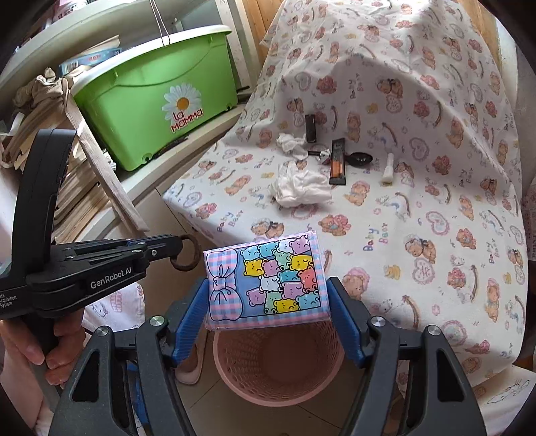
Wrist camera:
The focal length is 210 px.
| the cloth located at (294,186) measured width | 7.1 centimetres |
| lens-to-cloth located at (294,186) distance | 22.7 centimetres |
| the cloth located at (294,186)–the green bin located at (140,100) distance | 38.9 centimetres |
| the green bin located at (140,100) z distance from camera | 31.9 centimetres |
